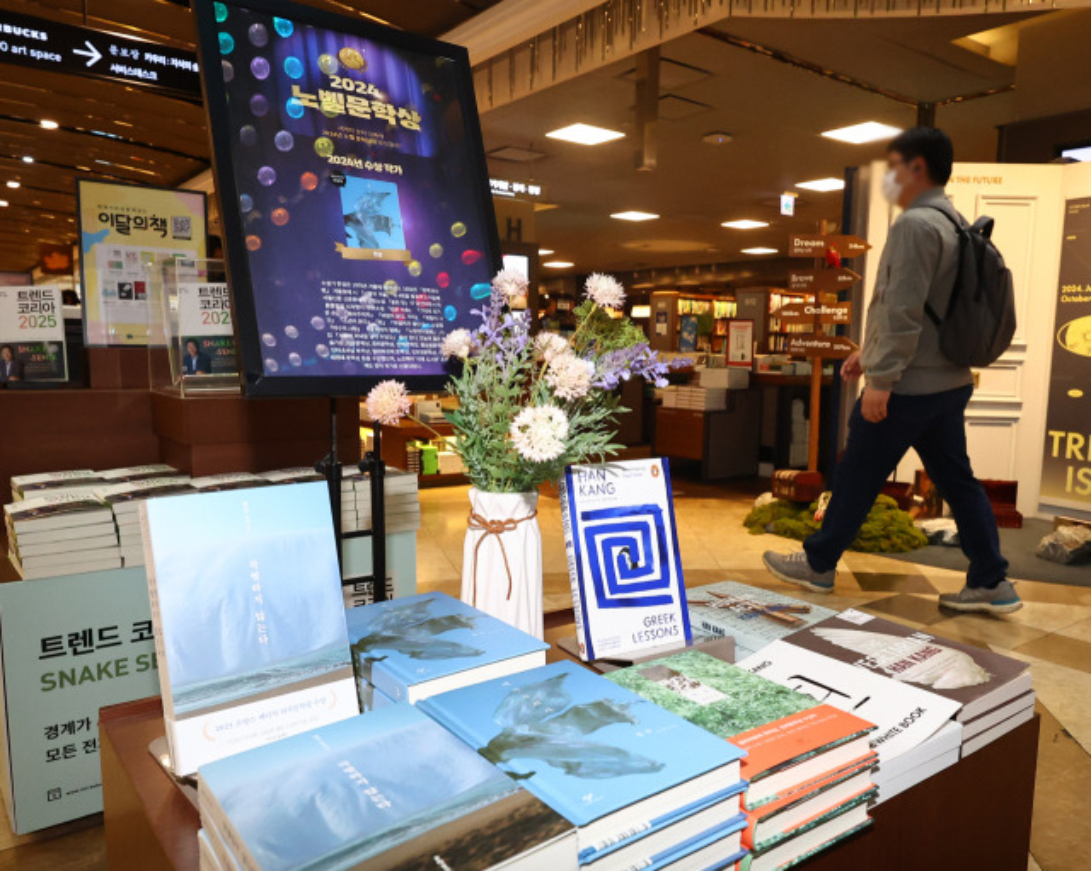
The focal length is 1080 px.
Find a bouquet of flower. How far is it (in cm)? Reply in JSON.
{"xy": [537, 386], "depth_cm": 100.5}
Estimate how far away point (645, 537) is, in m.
1.04
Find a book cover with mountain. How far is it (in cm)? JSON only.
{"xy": [246, 616], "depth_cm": 80.3}
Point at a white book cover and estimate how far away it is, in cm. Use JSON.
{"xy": [858, 696], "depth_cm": 93.7}
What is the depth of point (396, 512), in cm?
150.5
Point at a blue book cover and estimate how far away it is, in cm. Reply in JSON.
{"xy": [583, 738], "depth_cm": 75.4}
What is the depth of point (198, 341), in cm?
143.5
